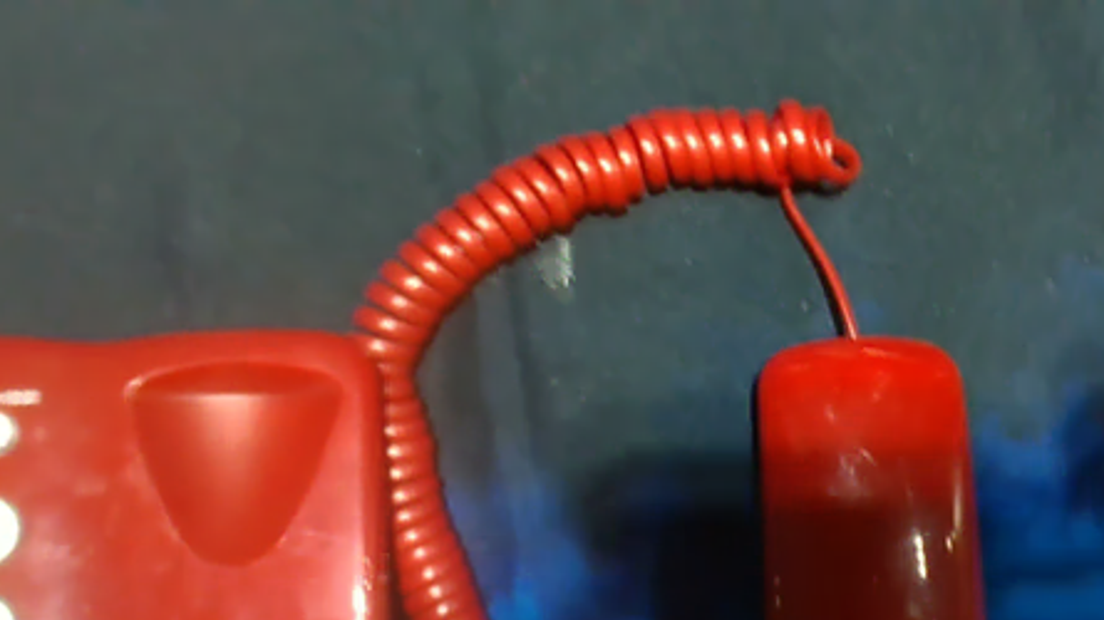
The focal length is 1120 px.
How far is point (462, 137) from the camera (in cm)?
25.3
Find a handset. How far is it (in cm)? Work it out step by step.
Location: (867, 571)
Opposite edges: (768, 590), (982, 581)
Size in pixels = sqrt((982 - 768)**2 + (590 - 581)**2) = 214 px
True size ~ 4.6 cm
Depth = focal length * true size / size in pixels = 1120 * 4.6 / 214 = 24.1 cm
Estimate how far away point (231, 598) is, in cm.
22.4
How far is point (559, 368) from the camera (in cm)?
25.8
